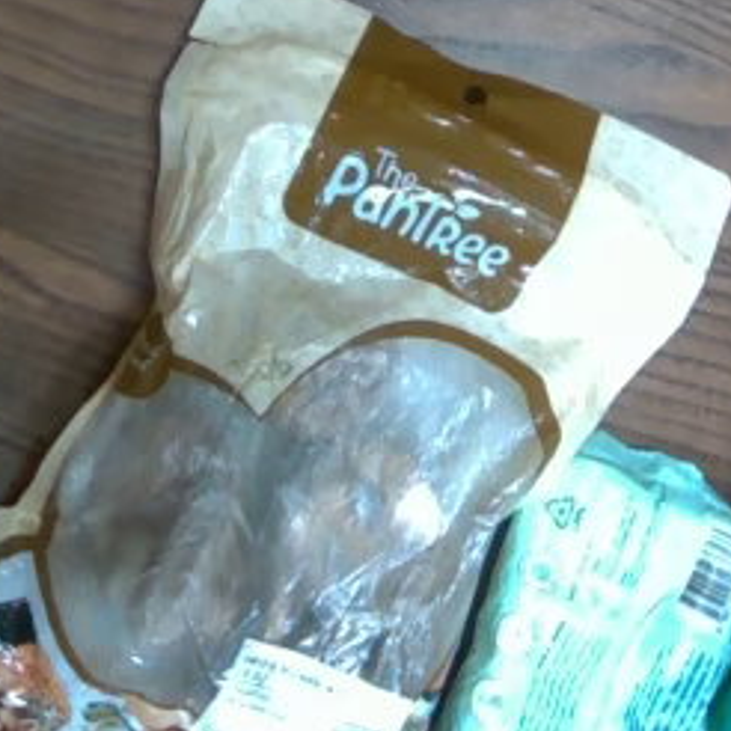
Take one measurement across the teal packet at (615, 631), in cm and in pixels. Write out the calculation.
Actual size ≈ 7.0 cm
Edge pixels: (493, 586), (724, 671)
Size in the image = √((724 - 493)² + (671 - 586)²) = 246 px
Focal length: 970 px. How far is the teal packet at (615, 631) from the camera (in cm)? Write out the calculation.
Distance = focal length × actual size / size in the image = 970 × 7.0 / 246 = 27.6 cm
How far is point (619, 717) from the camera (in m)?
0.271
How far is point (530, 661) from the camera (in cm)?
26.7
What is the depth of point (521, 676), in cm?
26.7
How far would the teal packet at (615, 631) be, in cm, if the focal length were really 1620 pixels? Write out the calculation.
Distance = focal length × actual size / size in the image = 1620 × 7.0 / 246 = 46.1 cm
